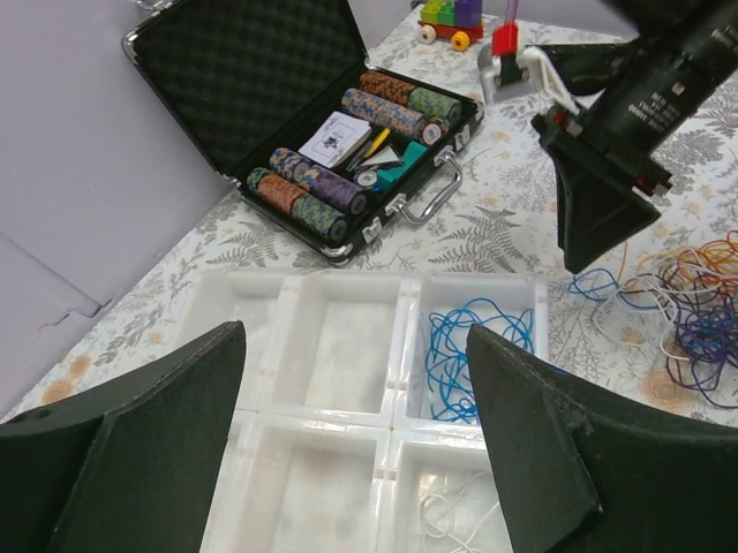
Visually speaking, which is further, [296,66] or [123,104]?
[296,66]

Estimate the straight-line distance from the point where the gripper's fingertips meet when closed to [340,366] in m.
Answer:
0.341

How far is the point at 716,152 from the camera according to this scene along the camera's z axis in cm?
52.0

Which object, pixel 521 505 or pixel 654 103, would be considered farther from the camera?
pixel 654 103

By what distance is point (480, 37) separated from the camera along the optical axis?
724 mm

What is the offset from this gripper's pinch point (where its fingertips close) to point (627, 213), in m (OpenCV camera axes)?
(0.197, -0.067, 0.179)

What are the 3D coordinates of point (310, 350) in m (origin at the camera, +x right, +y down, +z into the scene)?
(-0.052, 0.075, 0.484)

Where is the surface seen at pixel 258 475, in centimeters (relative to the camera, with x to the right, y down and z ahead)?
(-8.5, 16.3, 37.7)

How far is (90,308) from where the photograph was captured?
23.52 inches

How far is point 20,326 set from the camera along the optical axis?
538 mm

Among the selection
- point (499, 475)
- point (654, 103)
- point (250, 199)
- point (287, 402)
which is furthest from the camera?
point (250, 199)

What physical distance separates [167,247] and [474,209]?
1.395ft

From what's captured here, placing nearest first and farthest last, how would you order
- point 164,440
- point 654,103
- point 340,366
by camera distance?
point 164,440
point 654,103
point 340,366

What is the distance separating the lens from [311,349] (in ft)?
1.587

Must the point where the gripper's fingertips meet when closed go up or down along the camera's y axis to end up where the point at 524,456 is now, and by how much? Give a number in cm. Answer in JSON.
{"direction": "down", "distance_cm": 2.1}

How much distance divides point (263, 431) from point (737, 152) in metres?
0.599

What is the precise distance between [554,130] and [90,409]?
31.7cm

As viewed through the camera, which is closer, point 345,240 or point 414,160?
point 345,240

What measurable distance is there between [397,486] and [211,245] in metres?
0.422

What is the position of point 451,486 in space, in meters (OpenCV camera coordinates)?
(0.081, 0.181, 0.396)

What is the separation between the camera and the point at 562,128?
30.5 cm

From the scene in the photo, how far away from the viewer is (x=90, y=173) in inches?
20.87

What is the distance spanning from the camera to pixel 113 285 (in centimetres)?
60.9

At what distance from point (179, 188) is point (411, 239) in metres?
0.330

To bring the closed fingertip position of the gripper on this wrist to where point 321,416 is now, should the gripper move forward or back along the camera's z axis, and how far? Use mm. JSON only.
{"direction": "forward", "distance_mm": 230}

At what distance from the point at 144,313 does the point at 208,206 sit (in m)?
0.181

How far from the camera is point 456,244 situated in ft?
1.754
